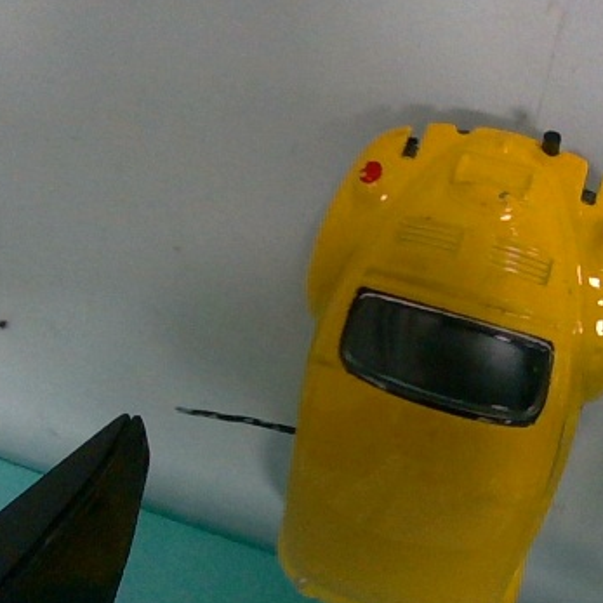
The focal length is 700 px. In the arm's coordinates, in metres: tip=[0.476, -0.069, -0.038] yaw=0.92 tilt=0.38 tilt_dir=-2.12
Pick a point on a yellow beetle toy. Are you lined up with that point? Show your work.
Yellow beetle toy: pixel (456, 423)
Going straight down, the gripper lands at: (412, 420)
Error right in the image ≈ 0.007 m
Error up in the image ≈ 0.010 m
Image right, in the arm's axes = (cos(yaw), sin(yaw)) = (cos(0.92), sin(0.92)) = (0.606, 0.796)
Image up, in the arm's axes = (-sin(yaw), cos(yaw)) = (-0.796, 0.606)
Move = error right × image right + error up × image up = 0.007 × (0.606, 0.796) + 0.010 × (-0.796, 0.606) = (-0.004, 0.012) m
Goal = tip + move = (0.476, -0.069) + (-0.004, 0.012) = (0.472, -0.057) m
Distance to move = √((-0.004)² + 0.012²) = 0.013 m
Lined up (within 0.02 m)? 0.013 < 0.02, so yes
